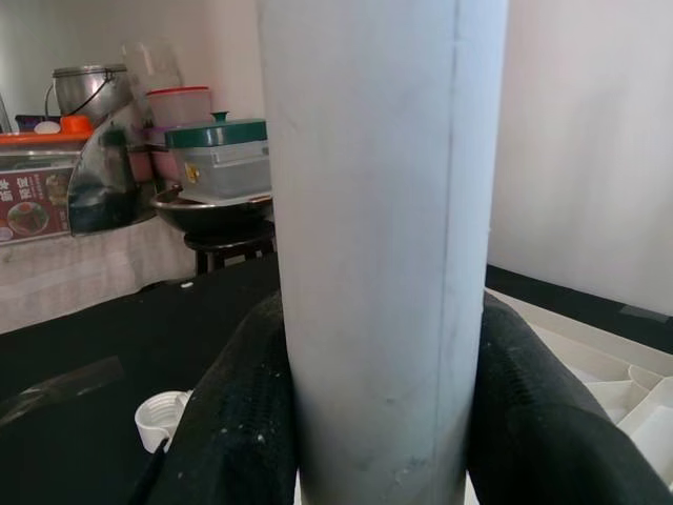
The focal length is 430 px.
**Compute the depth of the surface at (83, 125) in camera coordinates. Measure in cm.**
About 107.5 centimeters

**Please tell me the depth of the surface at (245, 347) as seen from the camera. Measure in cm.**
About 6.8 centimeters

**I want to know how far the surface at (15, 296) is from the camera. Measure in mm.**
About 1017 millimeters

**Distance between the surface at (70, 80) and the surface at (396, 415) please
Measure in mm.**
About 1476 millimeters

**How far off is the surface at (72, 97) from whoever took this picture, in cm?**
About 121.5 centimeters

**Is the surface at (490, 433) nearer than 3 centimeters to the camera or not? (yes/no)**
No

